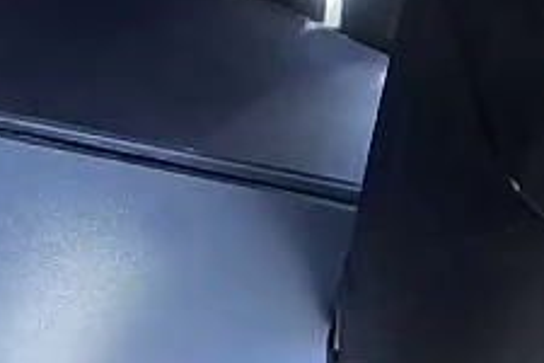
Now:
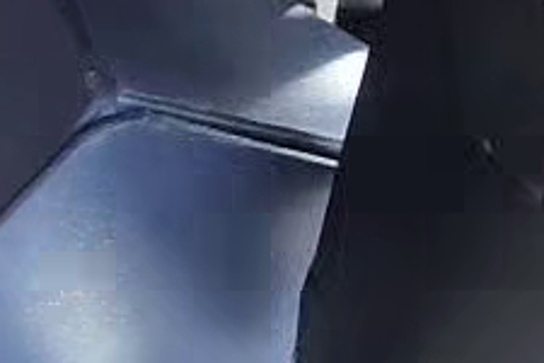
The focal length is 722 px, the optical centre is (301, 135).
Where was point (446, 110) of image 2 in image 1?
on the gripper
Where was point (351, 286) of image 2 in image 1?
on the gripper
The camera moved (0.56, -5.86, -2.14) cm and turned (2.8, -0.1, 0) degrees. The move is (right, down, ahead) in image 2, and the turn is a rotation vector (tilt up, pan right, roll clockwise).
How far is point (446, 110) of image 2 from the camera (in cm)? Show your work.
Same point in image 1: it moves with the camera, so can't triangulate
Depth ≈ 4.7 cm
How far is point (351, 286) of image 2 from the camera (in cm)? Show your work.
Same point in image 1: it moves with the camera, so can't triangulate
Depth ≈ 5.3 cm
